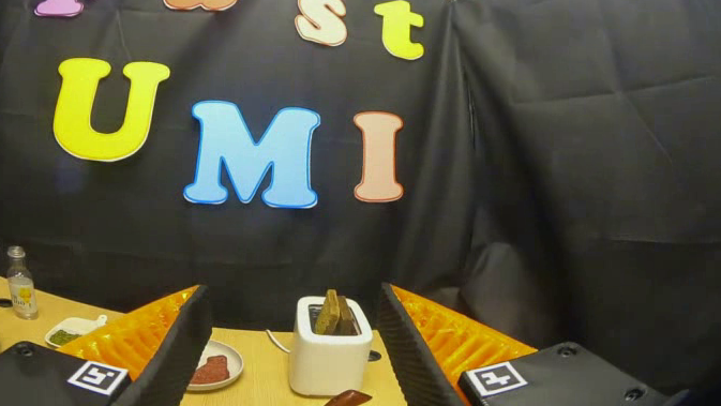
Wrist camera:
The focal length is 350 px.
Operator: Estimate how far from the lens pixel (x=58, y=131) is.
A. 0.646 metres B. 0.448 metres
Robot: A
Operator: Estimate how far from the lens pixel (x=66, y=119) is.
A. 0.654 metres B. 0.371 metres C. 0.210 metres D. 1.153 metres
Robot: A
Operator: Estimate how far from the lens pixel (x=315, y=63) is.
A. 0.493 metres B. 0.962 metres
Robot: B
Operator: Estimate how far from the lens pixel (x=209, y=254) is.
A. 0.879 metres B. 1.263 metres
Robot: A
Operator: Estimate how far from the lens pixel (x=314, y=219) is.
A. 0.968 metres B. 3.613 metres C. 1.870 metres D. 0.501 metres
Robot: A
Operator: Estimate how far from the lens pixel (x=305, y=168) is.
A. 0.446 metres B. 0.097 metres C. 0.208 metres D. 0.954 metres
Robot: D
